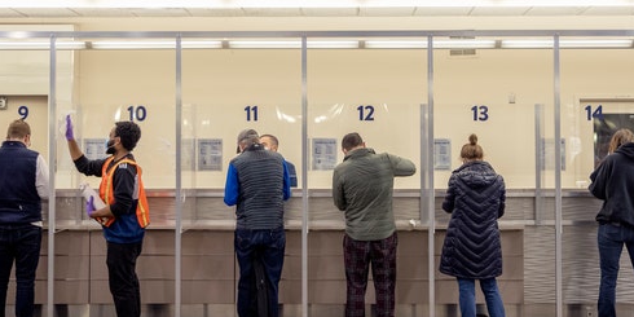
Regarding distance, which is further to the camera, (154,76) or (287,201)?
(154,76)

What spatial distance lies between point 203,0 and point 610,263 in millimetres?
3734

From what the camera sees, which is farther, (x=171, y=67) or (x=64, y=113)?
(x=171, y=67)

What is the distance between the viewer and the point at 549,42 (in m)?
5.03

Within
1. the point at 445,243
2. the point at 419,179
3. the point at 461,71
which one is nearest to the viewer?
the point at 445,243

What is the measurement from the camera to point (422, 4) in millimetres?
5126

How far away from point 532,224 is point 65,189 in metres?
3.64

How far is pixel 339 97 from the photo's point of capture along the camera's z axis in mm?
6949

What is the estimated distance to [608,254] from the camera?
168 inches

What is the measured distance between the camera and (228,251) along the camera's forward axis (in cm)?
476

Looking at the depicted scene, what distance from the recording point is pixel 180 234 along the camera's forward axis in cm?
453

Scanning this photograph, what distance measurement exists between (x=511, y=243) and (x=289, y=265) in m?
1.73

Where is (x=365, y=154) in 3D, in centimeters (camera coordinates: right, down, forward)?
(34, -3, 428)

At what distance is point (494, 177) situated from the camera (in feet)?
13.8

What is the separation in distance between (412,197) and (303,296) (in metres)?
1.15

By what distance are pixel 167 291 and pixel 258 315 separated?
2.69 ft

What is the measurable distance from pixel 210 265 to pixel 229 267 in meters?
0.15

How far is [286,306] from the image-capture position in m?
4.77

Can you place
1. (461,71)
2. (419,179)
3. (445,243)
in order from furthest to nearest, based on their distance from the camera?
(461,71) → (419,179) → (445,243)

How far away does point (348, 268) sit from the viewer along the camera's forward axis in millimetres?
4311

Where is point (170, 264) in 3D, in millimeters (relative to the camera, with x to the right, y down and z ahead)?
(-1129, 817, 4779)

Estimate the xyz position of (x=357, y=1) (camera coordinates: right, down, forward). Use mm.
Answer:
(340, -1303, 5068)
